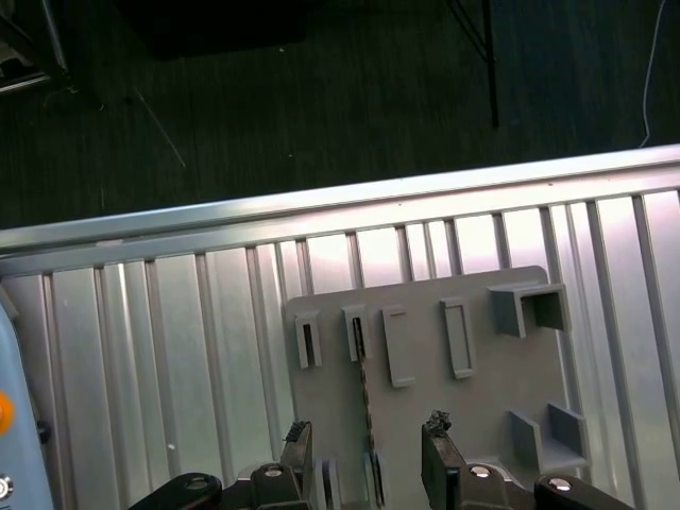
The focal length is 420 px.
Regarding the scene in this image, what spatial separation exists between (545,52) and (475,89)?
25.3 cm

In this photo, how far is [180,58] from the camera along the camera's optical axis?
1179 millimetres

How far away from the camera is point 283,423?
323 millimetres

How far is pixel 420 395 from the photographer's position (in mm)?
321

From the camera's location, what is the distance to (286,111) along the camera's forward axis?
118.3 cm

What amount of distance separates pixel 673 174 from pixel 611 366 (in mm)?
168

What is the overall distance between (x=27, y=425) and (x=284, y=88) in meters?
1.086

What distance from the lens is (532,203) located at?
1.120 ft

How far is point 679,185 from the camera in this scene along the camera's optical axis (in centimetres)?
34.6

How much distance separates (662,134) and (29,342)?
5.116 ft

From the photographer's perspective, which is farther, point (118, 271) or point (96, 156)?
point (96, 156)

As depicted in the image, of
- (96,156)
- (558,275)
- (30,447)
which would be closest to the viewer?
(30,447)

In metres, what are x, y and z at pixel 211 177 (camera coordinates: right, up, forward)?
(-0.349, 0.229, 1.161)

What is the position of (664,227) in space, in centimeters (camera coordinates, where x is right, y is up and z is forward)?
(27.0, 2.7, 34.4)

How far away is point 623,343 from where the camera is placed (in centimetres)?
33.7

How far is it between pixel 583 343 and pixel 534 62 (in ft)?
3.857

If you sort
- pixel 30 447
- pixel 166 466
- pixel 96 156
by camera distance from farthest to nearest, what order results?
pixel 96 156 > pixel 166 466 > pixel 30 447

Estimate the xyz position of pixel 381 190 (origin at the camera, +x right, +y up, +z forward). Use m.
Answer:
(0.035, 0.056, 0.336)

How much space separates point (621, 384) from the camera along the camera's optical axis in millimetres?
335

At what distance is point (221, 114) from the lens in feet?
3.854

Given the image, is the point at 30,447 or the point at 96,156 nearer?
the point at 30,447

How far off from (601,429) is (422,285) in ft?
0.613
